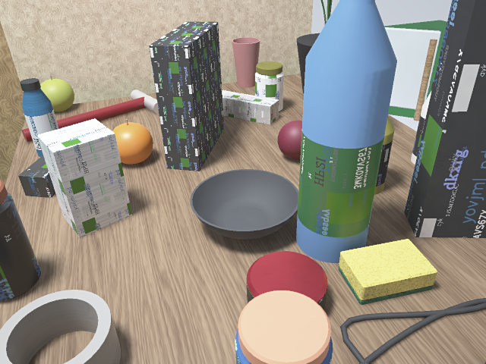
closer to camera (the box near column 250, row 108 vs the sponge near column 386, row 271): The sponge
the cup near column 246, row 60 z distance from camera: 99.1 centimeters
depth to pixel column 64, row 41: 96.1 centimeters
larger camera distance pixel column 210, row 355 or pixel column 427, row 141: Pixel column 427, row 141
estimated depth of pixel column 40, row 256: 51.7 centimeters
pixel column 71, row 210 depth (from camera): 52.1 centimeters
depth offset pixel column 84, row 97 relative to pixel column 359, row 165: 61.6 centimeters
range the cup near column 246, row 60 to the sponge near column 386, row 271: 69.3 centimeters
